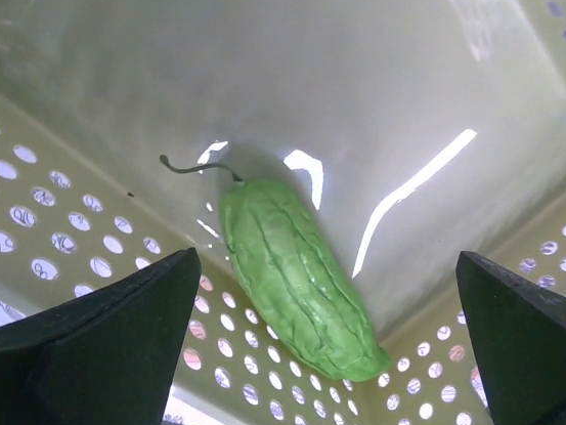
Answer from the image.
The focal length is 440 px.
Operator: For the light green basket at 491,98 to end up at the green toy vegetable, does it shift right or left?
Robot: left
Operator: Considering only the image's vertical axis, to reach the light green basket at 491,98, which way does the green toy vegetable need to move?
Robot: up
